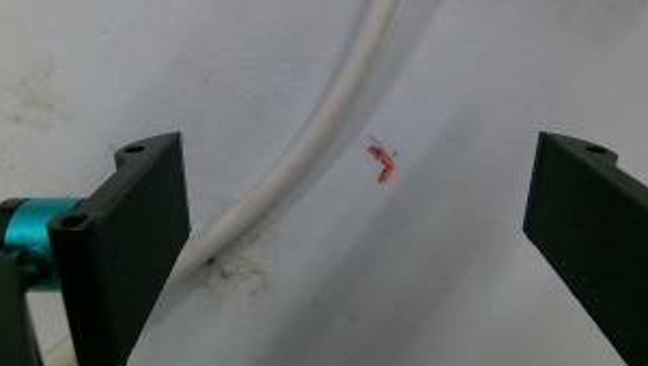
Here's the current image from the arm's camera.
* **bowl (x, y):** no bowl in view
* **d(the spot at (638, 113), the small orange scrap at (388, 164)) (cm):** 7
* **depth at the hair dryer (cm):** not visible
